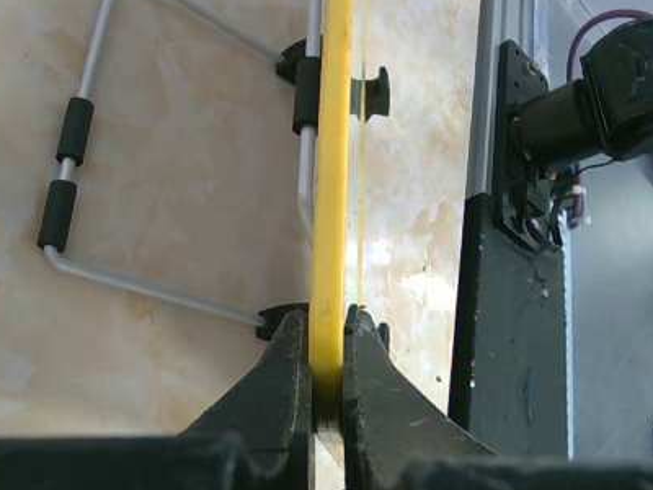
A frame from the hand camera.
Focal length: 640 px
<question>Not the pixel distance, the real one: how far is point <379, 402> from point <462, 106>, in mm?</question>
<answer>About 441 millimetres, straight-line.</answer>
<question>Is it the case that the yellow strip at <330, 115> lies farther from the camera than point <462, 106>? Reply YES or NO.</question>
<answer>NO</answer>
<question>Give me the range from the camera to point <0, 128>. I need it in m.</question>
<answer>The depth is 0.238 metres.</answer>
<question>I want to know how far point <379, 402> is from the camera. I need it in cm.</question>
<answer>8.8 centimetres, roughly.</answer>
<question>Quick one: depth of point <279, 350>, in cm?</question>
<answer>About 11.1 centimetres.</answer>
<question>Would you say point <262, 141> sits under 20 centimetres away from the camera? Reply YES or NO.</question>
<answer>NO</answer>
